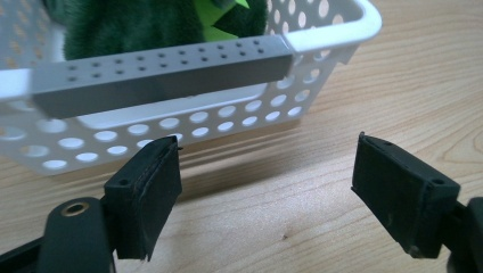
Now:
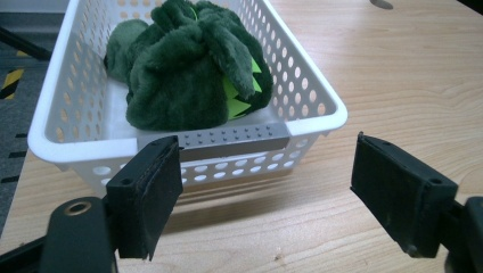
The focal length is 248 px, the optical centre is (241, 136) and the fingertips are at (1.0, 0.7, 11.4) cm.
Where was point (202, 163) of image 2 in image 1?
[171, 114]
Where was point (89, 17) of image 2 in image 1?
out of view
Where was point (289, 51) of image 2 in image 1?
out of view
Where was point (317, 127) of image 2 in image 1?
[336, 39]
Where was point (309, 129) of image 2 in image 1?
[324, 41]
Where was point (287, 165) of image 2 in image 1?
[292, 114]
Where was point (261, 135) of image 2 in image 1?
[246, 54]
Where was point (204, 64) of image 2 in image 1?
out of view
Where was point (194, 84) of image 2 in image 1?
[152, 8]
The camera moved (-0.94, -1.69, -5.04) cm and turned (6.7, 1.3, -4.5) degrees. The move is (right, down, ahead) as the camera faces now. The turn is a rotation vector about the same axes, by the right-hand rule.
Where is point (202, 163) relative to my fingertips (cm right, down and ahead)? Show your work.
Match in image 1: (171, 114)
Lens distortion: small
Without the rotation = (171, 114) rotated by (-6.7, -1.3, 4.5) degrees = (166, 137)
Shift in x = 166 - 202 = -36 px
Pixels from centre = 166 - 241 = -75 px
Depth = (focal length × move right - pixels from centre × move ahead) / shift = (248 × (-0.94) - (-75) × (-5.04)) / (-36) = (-233.12 - 378) / (-36) = -611.12 / (-36) = 17.0 cm
Right of the camera = (x - centre x) × depth / focal length = (202 - 241) × 17.0 / 248 = -2.7 cm
Down from the camera = (y - centre y) × depth / focal length = (163 - 136) × 17.0 / 248 = 1.9 cm
Offset = (right, down, depth) - fingertips = (-2.7, 1.9, 17.0) - (1.0, 0.7, 11.4) = (-3.7, 1.2, 5.6) cm
Is that point where the fingertips would close? no
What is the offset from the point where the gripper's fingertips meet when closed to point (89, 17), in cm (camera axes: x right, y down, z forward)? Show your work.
Match in image 1: out of view, so can't triangulate
Estimated depth ≈ 21.3 cm
Right of the camera ≈ -13.2 cm
Down from the camera ≈ -10.4 cm
Offset = (right, down, depth) - fingertips = (-13.2, -10.4, 21.3) - (1.0, 0.7, 11.4) = (-14.2, -11.1, 9.9) cm
Is that point where the fingertips would close? no
